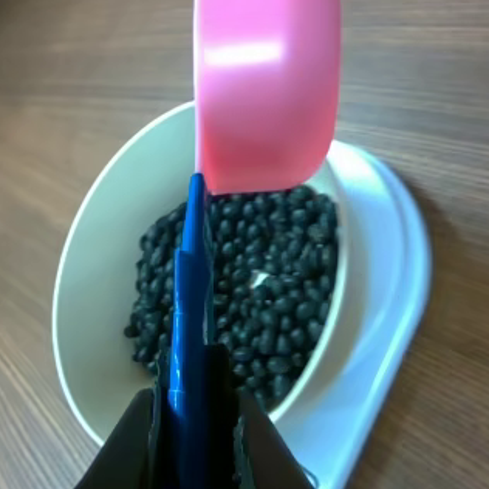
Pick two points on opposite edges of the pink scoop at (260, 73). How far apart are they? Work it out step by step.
True size ~ 3.5 cm
Endpoints: (195, 73), (339, 73)
Size in pixels = 339 - 195 = 144 px
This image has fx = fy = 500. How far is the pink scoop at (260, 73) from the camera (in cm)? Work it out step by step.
Distance from the camera = focal length * true size / size in pixels = 500 * 3.5 / 144 = 12.2 cm
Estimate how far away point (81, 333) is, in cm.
25.5
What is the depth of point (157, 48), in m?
0.464
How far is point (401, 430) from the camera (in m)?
0.237
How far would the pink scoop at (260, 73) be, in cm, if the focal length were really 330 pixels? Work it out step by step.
Distance from the camera = focal length * true size / size in pixels = 330 * 3.5 / 144 = 8.0 cm
